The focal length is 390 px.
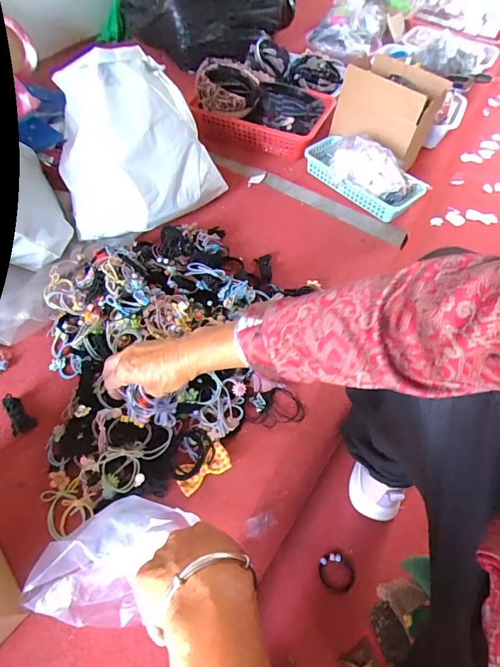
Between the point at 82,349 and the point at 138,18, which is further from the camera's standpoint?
the point at 138,18

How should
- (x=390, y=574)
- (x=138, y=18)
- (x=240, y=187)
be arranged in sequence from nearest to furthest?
(x=390, y=574), (x=240, y=187), (x=138, y=18)

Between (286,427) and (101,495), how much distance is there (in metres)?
0.26

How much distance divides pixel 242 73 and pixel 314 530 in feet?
3.41

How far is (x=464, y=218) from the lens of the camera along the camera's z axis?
1175 millimetres

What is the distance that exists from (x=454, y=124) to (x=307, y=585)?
1126 millimetres

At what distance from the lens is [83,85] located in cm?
63.1

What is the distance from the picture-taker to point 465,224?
1.20m

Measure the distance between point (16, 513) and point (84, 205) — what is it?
0.51 m

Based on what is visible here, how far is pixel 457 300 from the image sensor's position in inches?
9.49

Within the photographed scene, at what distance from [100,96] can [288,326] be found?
53.5 cm

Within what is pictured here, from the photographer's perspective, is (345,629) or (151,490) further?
(345,629)

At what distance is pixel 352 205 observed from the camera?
86.7 cm

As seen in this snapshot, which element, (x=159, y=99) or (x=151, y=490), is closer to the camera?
(x=151, y=490)

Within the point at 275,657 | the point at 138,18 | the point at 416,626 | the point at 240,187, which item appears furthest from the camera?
the point at 138,18

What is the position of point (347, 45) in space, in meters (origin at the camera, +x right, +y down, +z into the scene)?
(0.305, -0.906, 1.215)

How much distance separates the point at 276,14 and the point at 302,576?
158.0 centimetres

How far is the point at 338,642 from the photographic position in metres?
0.55

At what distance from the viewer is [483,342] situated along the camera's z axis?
0.750 ft

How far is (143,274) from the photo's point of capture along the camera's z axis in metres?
0.64

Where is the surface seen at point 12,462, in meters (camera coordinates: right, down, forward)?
(-0.315, 0.170, 0.512)

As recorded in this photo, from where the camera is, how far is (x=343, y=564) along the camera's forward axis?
61.1 centimetres

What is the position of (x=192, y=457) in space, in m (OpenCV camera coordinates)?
(-0.077, 0.166, 0.519)
